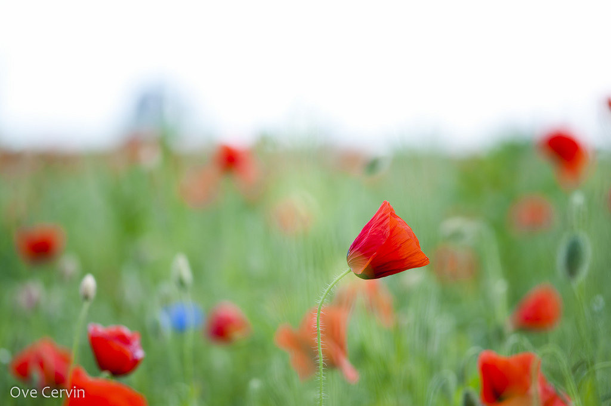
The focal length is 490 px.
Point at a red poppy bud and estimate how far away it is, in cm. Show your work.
Position in the image: (385, 246)
Edge pixels: (349, 267), (413, 231)
Apparent size = sqrt((413 - 349)^2 + (267 - 231)^2) = 73 px
Physical size ≈ 4.0 cm
Depth = focal length * physical size / apparent size = 490 * 4.0 / 73 = 26.8 cm
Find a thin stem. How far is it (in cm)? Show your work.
Position in the image: (78, 334)
Edge pixels: (68, 379), (85, 300)
Apparent size = sqrt((85 - 68)^2 + (379 - 300)^2) = 81 px
Physical size ≈ 5.0 cm
Depth = focal length * physical size / apparent size = 490 * 5.0 / 81 = 30.2 cm
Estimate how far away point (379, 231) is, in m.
0.270
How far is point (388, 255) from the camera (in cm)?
27.1
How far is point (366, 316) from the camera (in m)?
0.419
